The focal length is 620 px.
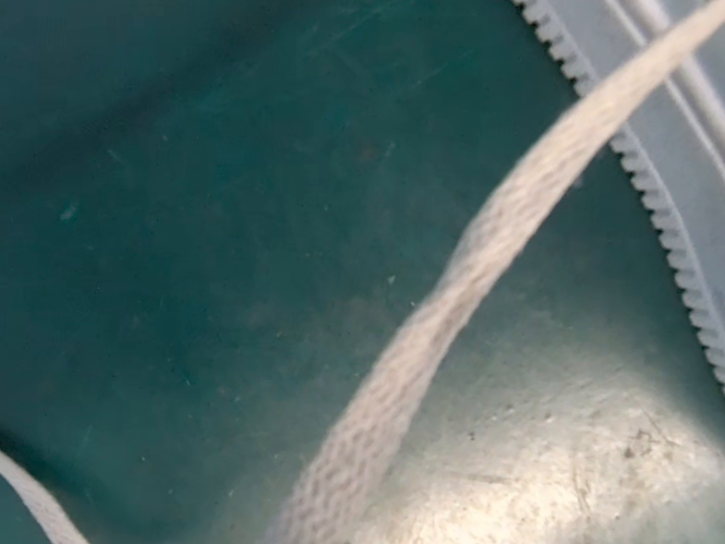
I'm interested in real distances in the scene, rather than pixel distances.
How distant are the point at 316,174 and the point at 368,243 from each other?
2.0 centimetres

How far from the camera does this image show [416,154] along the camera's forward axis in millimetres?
154

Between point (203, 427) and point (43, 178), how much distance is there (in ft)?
0.230

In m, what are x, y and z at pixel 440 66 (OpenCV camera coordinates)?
(0.016, -0.043, 0.153)

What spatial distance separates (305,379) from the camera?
0.154 metres

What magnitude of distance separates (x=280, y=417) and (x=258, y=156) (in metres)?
0.060

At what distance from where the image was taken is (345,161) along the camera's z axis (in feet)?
0.497

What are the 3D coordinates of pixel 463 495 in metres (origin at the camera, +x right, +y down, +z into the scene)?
(0.024, 0.054, 0.163)

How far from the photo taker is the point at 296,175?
150 millimetres

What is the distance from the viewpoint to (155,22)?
14.1 cm

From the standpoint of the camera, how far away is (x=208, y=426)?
0.498 feet

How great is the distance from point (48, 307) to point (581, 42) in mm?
132

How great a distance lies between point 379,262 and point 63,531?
10.5 cm

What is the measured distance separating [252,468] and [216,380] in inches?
0.92

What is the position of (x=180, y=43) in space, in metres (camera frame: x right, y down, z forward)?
(-0.044, -0.049, 0.143)

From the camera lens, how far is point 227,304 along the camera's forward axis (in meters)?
0.150

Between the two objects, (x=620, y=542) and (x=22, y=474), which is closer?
(x=22, y=474)

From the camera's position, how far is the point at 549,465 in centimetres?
16.6

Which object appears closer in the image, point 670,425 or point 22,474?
point 22,474

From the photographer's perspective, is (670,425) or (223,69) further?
(670,425)

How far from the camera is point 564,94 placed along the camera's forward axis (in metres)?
0.158
